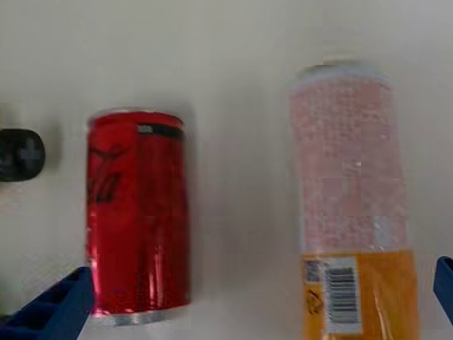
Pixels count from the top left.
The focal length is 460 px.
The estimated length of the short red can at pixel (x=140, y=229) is four inches.
